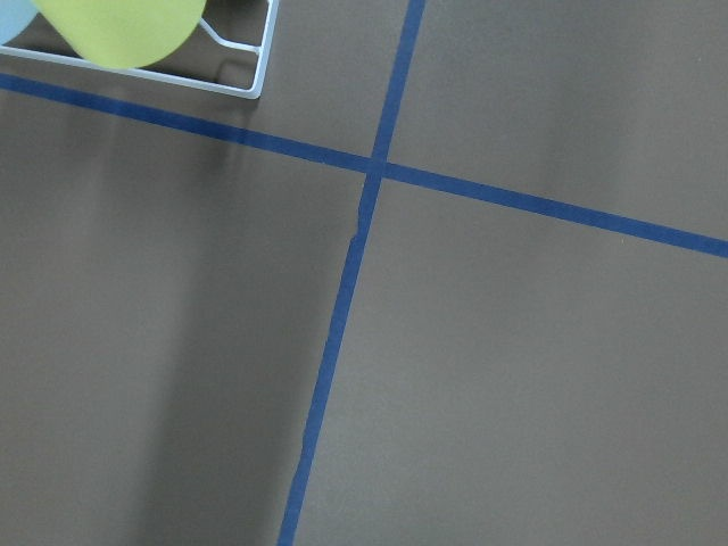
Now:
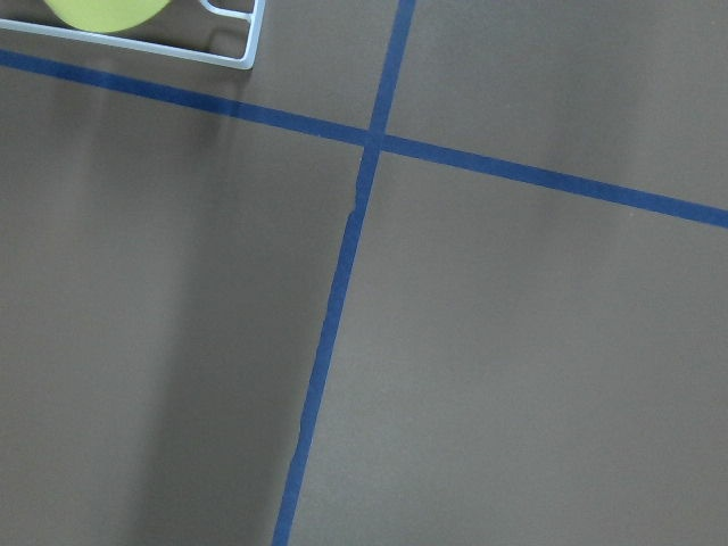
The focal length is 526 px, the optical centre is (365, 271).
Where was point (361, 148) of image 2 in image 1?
[363, 175]
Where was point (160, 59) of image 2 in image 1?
[171, 88]
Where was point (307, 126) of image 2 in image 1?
[312, 154]
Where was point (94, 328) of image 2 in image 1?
[103, 346]
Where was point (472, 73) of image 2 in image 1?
[470, 105]
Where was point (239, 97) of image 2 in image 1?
[247, 125]
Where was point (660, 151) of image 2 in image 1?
[649, 181]
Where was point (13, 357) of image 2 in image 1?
[22, 374]
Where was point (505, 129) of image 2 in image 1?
[502, 158]
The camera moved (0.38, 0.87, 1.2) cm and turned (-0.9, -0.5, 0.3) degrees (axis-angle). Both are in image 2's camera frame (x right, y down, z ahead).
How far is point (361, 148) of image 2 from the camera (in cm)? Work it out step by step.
Match in image 1: (363, 175)
Lens distortion: small
With the camera's turn undone = (363, 175) rotated by (0.9, 0.5, -0.3) degrees = (367, 166)
Shift in y = 166 − 148 = 18 px
Pixels from centre = 166 − 271 = -105 px
Depth = (focal length × move down − pixels from centre × move ahead) ÷ shift = (526 × 0.87 − (-105) × 1.2) ÷ 18 = (457.62 − (-126)) ÷ 18 = 583.62 ÷ 18 = 32.4 cm
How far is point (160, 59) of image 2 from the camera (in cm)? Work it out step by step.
Match in image 1: (171, 88)
Lens distortion: small
With the camera's turn undone = (171, 88) rotated by (0.9, 0.5, -0.3) degrees = (174, 80)
Shift in y = 80 − 59 = 21 px
Pixels from centre = 80 − 271 = -191 px
Depth = (focal length × move down − pixels from centre × move ahead) ÷ shift = (526 × 0.87 − (-191) × 1.2) ÷ 21 = (457.62 − (-229.2)) ÷ 21 = 686.82 ÷ 21 = 32.7 cm
